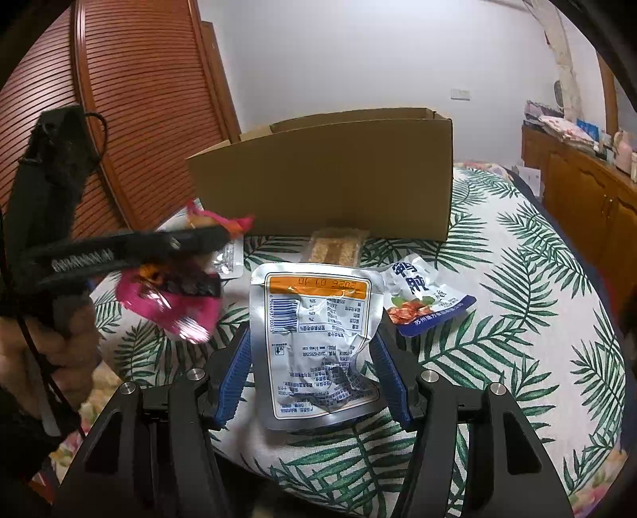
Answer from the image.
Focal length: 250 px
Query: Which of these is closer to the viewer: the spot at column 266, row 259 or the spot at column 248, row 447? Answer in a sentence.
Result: It looks like the spot at column 248, row 447 is nearer.
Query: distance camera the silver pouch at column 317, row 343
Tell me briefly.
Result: Maybe 10.4 centimeters.
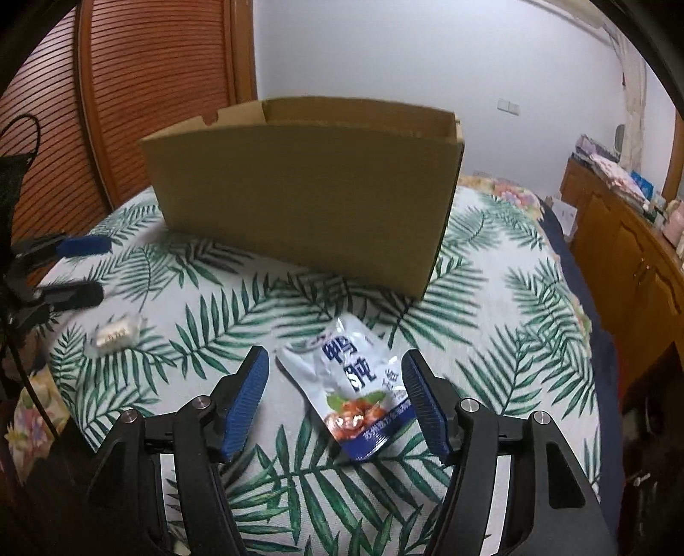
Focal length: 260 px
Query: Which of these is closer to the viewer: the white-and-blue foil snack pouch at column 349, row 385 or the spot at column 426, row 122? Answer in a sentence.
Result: It looks like the white-and-blue foil snack pouch at column 349, row 385 is nearer.
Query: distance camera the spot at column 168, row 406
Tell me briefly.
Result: Maybe 13.0 centimeters.
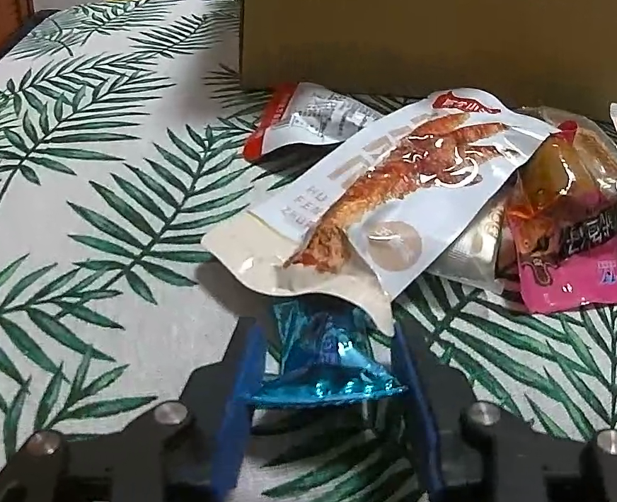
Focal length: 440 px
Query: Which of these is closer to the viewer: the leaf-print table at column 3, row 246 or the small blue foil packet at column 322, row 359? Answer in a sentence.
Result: It looks like the small blue foil packet is nearer.
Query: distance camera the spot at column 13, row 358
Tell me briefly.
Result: Maybe 11.5 centimeters.
